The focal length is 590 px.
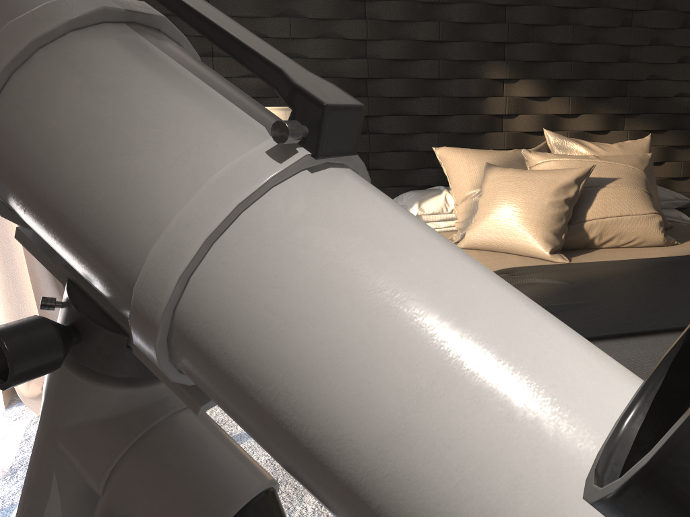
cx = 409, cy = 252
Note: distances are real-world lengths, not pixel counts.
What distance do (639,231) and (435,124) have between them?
1.34m

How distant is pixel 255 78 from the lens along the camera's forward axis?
308 cm

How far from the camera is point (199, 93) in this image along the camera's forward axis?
0.21m

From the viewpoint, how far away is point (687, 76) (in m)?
3.63

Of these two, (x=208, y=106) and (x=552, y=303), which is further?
(x=552, y=303)

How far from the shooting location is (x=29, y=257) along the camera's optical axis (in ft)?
7.95

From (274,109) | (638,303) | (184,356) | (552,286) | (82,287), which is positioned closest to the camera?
(184,356)

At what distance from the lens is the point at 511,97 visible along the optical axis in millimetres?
3415

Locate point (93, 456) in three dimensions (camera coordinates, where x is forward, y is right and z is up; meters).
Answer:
(0.26, -0.14, -0.09)

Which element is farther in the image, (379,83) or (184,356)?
(379,83)

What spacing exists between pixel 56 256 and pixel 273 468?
1988 millimetres

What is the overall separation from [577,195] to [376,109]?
1.29 metres

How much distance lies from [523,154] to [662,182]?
141cm

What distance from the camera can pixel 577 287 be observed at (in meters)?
2.00

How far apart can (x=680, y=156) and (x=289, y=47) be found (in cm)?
250

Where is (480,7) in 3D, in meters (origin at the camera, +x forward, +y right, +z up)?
(3.26, 0.39, 1.35)

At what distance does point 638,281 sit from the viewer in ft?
6.76

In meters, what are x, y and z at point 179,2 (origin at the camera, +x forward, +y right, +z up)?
(0.21, -0.08, 0.09)

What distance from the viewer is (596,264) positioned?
225cm

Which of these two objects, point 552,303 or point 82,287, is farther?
point 552,303

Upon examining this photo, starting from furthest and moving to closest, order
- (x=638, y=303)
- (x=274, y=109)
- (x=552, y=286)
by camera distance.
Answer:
(x=274, y=109)
(x=552, y=286)
(x=638, y=303)

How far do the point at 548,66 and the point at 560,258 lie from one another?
1556 millimetres

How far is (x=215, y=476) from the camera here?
0.26 m
